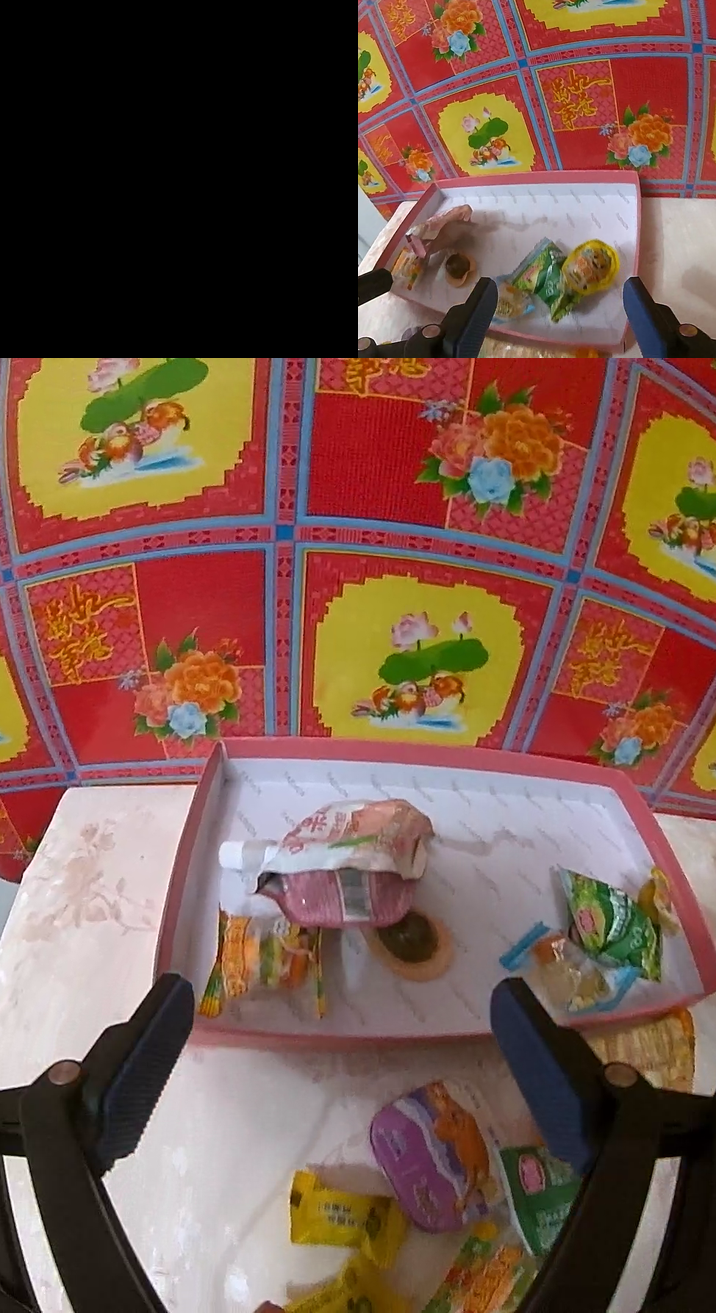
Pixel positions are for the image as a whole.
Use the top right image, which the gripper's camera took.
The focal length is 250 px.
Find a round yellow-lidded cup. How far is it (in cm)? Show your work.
Location: (592, 265)
Opposite edges: (570, 252), (612, 284)
Size in pixels = sqrt((612 - 570)**2 + (284 - 252)**2) = 53 px
True size ~ 3.9 cm
Depth = focal length * true size / size in pixels = 250 * 3.9 / 53 = 18.4 cm
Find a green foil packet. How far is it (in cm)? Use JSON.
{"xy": [547, 279], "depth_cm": 18.4}
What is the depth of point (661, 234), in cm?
22.3
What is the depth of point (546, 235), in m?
0.25
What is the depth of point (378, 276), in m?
0.14
